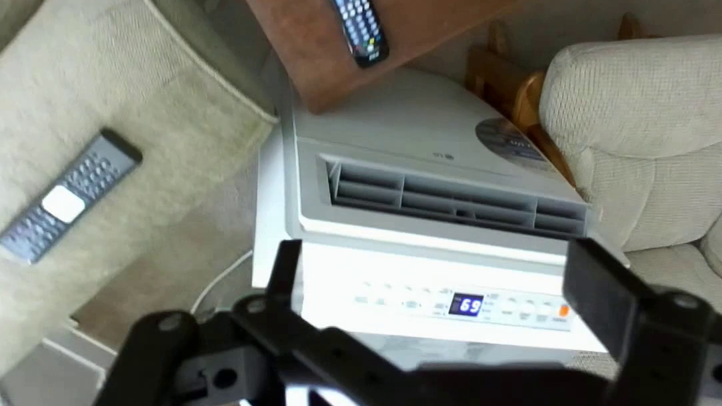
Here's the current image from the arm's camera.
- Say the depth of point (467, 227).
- 586 millimetres.
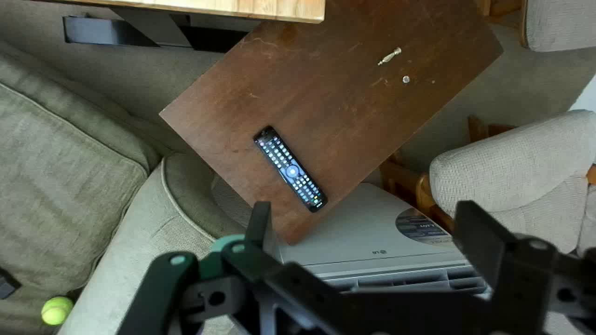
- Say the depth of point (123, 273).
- 655 millimetres.
